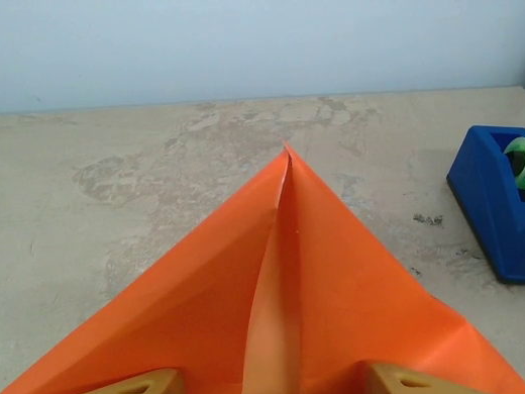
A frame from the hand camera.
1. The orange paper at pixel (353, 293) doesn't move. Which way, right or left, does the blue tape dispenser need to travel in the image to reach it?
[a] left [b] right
a
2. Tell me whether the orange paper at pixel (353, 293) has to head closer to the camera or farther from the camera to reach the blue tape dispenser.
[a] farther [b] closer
a
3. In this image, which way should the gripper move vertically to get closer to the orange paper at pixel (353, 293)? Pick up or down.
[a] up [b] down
a
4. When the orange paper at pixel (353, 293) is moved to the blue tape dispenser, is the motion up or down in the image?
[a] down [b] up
b
